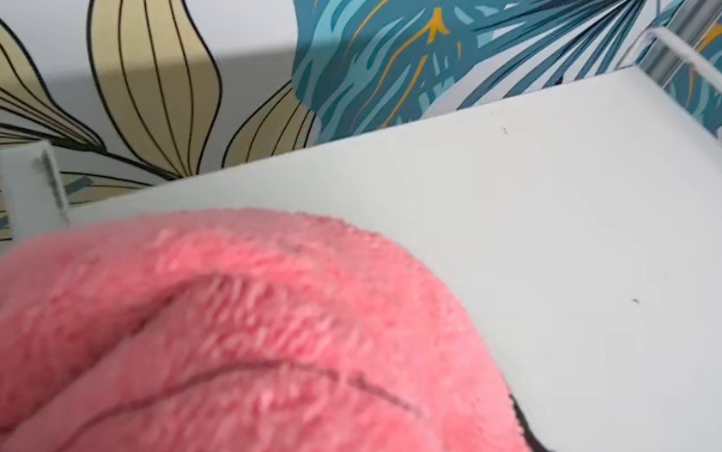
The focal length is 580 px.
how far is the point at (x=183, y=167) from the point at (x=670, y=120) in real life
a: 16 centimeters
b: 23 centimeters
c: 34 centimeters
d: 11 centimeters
c
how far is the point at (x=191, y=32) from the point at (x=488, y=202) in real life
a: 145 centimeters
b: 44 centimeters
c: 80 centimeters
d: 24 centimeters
d
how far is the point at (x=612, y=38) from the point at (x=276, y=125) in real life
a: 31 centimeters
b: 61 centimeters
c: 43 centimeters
c
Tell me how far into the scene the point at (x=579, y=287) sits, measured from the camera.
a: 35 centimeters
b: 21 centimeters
b
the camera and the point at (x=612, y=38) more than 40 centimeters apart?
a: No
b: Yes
b
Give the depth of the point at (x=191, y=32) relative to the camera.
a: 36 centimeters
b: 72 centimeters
a
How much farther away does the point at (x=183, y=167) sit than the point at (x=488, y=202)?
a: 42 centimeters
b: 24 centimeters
b
